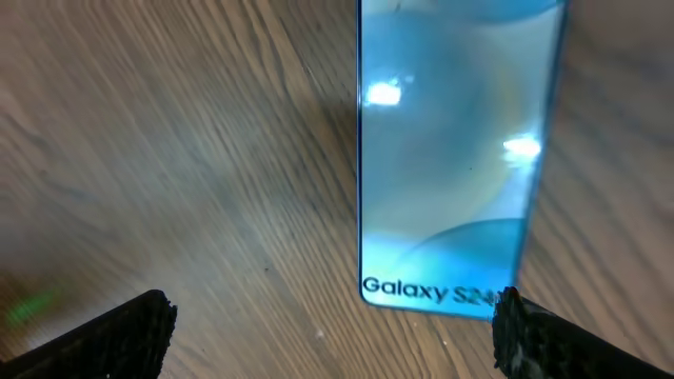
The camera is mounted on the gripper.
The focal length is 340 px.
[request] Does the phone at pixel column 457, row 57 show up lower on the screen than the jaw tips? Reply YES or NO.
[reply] NO
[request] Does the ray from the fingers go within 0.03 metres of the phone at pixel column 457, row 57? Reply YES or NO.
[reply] NO
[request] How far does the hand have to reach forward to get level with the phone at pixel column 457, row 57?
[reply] Around 7.2 centimetres
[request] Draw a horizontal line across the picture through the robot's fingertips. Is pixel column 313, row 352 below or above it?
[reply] Below
